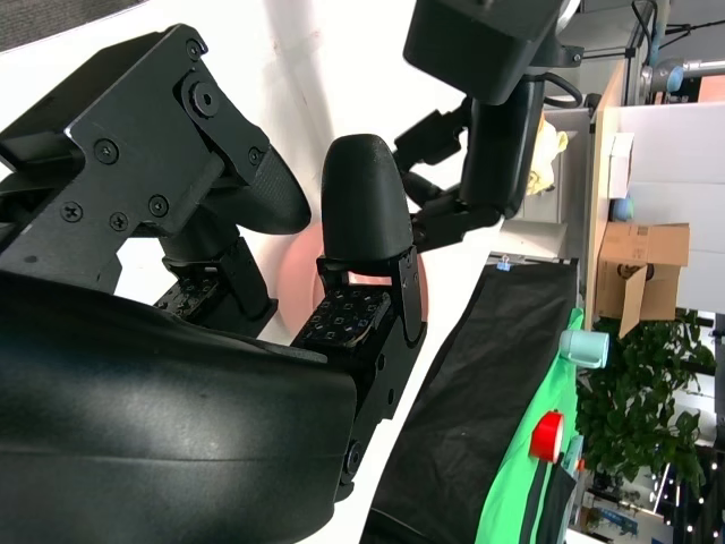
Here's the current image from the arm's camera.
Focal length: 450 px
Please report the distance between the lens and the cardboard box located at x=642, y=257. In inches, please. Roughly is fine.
69
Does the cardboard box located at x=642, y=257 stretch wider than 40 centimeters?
No.
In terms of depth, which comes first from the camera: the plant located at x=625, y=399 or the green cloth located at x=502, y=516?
green cloth
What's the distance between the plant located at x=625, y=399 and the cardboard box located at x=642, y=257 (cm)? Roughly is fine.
211
